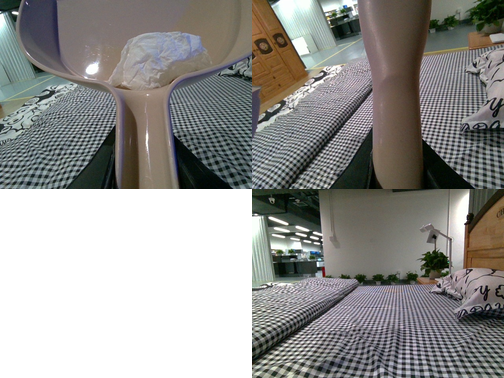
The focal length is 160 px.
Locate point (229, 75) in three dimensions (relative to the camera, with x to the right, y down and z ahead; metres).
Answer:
(0.699, -0.143, 1.050)

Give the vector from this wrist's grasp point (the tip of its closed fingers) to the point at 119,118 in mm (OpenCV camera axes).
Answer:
(-12, -10, -21)

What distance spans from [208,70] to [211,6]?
0.412ft

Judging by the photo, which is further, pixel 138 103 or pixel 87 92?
pixel 87 92

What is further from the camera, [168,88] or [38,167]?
[38,167]

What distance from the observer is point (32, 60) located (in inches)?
4.94

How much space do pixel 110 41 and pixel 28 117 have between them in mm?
1058

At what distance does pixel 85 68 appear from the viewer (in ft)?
0.57

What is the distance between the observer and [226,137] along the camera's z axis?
0.52 meters

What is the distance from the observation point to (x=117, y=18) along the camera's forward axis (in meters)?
0.19

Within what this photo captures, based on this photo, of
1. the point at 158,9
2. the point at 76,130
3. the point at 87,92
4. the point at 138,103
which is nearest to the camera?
the point at 138,103

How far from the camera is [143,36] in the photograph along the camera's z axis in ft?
0.41

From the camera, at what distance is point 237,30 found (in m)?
0.15

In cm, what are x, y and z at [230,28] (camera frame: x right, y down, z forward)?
(10.4, -6.9, 15.6)

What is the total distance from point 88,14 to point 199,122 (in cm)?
59.7

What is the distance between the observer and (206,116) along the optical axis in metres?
0.67

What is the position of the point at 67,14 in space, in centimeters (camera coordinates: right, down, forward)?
(-7.4, -10.5, 19.9)

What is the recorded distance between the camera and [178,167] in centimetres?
7.1

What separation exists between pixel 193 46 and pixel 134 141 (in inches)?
3.41

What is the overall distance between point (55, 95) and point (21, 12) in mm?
1353

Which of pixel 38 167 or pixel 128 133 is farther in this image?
pixel 38 167

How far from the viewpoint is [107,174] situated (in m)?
0.07

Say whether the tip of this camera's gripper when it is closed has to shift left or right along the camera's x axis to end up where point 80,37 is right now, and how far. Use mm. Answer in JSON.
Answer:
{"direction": "left", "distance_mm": 65}

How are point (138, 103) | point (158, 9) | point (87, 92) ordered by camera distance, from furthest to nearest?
point (87, 92), point (158, 9), point (138, 103)

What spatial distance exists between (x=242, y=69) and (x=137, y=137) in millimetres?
1093

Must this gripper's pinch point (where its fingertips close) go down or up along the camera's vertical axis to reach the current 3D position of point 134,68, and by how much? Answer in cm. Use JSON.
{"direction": "up", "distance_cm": 4.2}

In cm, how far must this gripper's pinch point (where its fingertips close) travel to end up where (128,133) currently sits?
2.1
